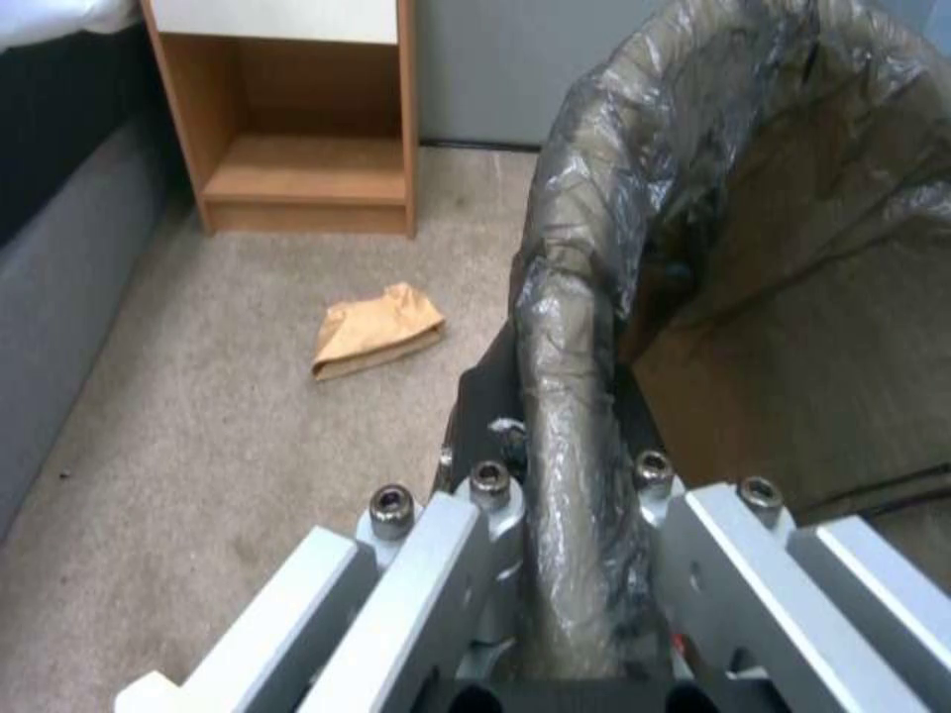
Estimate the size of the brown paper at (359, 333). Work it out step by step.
True size ≈ 17.7 cm
Opposite edges: (316, 347), (435, 309)
Size in pixels = √((435 - 316)² + (347 - 309)²) = 125 px
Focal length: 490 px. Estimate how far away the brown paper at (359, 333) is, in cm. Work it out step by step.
Depth = focal length × true size / size in pixels = 490 × 17.7 / 125 = 69.4 cm
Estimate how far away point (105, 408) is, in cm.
65.9
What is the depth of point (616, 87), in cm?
14.1
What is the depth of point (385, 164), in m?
0.95
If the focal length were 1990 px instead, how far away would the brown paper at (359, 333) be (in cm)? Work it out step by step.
Depth = focal length × true size / size in pixels = 1990 × 17.7 / 125 = 281.8 cm
